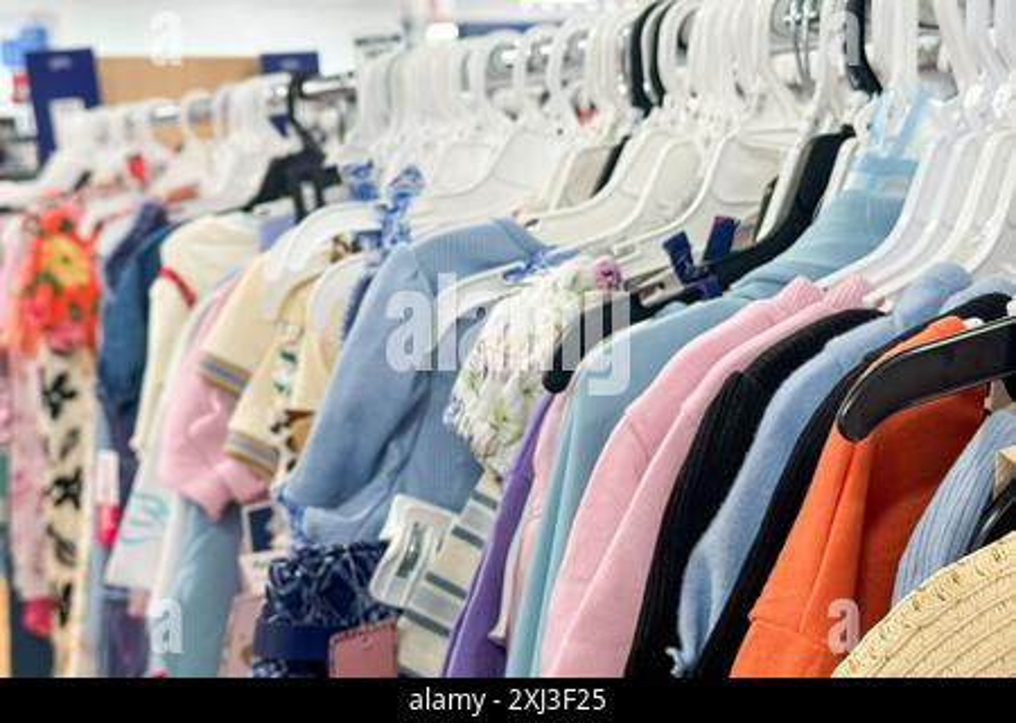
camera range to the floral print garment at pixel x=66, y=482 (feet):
11
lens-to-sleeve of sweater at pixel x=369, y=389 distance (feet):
7
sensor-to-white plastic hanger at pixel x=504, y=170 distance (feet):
8
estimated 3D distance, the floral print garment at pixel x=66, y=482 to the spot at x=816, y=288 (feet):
6
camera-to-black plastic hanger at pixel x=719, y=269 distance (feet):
6
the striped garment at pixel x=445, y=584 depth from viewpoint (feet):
7
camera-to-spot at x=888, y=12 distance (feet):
6
